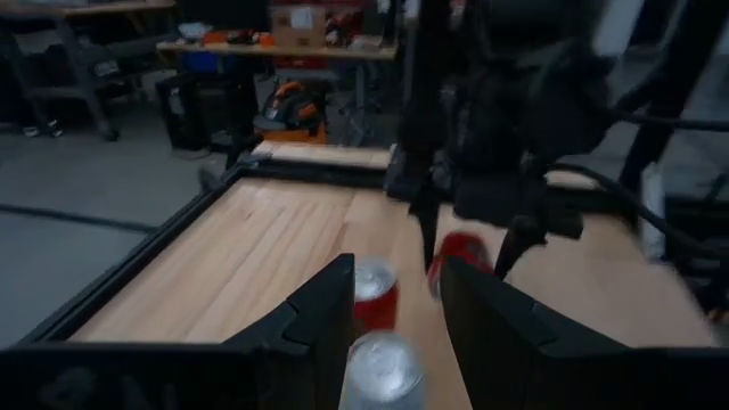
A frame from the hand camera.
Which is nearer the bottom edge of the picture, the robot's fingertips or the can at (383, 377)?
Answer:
the can at (383, 377)
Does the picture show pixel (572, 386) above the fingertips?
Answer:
no
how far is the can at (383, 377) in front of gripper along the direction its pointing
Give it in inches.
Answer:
4.0 in
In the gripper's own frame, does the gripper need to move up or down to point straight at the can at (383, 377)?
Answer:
down
